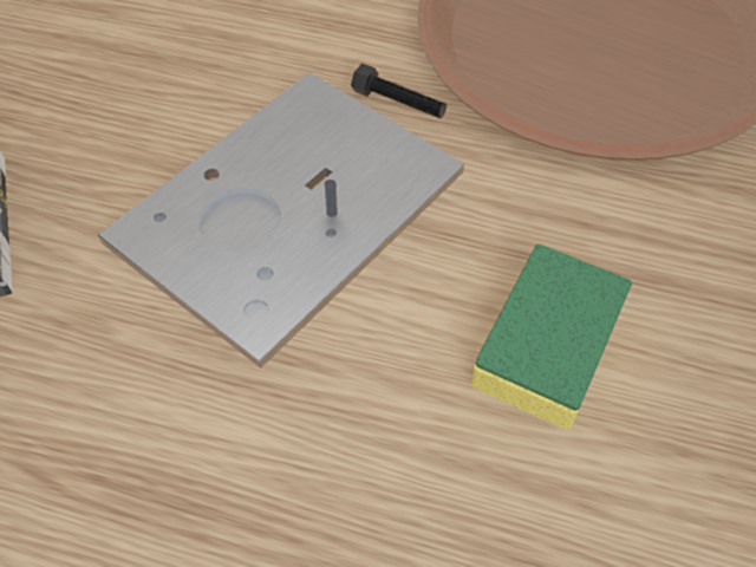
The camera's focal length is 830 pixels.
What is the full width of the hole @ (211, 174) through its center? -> 1.1 cm
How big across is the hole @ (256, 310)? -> 1.5 cm
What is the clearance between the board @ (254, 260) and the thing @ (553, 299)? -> 7.8 cm
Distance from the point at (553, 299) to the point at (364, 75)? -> 22.0 cm
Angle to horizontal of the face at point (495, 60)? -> 0°
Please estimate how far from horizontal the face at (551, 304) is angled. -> 0°
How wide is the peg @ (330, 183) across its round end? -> 0.7 cm
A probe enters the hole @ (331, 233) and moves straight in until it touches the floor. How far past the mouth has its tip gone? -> 0.6 cm
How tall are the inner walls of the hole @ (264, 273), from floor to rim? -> 0.6 cm
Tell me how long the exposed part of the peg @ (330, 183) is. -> 2.7 cm
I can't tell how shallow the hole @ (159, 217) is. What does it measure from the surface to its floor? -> 0.6 cm
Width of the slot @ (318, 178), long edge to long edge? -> 0.7 cm
